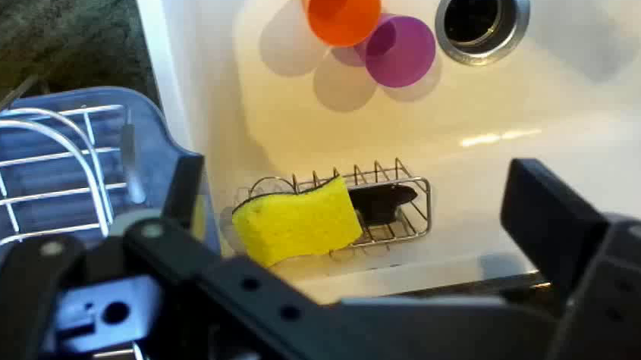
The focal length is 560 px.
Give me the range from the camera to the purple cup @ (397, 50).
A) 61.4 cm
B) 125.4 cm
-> A
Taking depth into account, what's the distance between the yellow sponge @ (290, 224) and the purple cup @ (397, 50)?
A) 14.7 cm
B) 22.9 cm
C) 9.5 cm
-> B
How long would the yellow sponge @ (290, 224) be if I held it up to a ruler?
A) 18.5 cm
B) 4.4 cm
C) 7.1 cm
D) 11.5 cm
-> D
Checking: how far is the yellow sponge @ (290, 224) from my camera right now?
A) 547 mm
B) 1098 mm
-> A
